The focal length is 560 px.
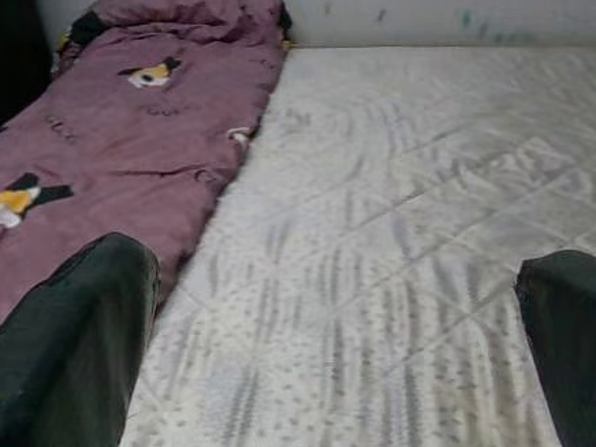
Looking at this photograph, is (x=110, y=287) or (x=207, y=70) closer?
(x=110, y=287)

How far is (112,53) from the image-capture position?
1.157 m

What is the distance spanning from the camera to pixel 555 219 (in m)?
0.691

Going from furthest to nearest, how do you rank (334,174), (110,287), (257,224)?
(334,174)
(257,224)
(110,287)

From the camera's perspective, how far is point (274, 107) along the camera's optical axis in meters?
1.003

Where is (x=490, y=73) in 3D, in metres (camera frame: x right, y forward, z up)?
(0.371, 1.093, 0.290)

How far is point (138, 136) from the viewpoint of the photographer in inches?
34.59

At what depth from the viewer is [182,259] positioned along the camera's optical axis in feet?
2.104

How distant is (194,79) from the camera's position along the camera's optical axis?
41.24 inches

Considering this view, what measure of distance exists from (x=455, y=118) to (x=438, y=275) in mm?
409

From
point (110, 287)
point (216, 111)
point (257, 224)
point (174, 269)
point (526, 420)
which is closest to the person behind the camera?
point (110, 287)

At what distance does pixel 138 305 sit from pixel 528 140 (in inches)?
34.48

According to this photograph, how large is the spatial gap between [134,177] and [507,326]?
518 millimetres

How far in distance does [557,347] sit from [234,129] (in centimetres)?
81.9

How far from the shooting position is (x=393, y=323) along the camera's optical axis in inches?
21.99

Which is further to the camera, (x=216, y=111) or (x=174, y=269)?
(x=216, y=111)

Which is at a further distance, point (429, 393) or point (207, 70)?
point (207, 70)

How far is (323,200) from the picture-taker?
75.0cm

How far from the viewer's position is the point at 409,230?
0.685m

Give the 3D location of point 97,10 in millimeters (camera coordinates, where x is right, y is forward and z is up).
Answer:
(-433, 1216, 460)

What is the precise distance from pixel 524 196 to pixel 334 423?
432 mm

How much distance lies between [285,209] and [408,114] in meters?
0.344

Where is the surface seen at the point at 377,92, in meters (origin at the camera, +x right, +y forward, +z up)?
(0.147, 1.039, 0.241)
